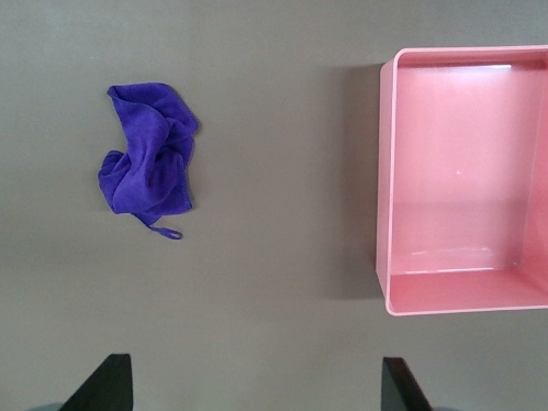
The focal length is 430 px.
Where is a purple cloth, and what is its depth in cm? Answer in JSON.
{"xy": [144, 181], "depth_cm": 51.5}
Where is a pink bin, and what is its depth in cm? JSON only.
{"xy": [490, 129], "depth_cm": 57.9}
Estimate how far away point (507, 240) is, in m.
0.62
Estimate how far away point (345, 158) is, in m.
0.58
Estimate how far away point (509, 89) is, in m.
0.57
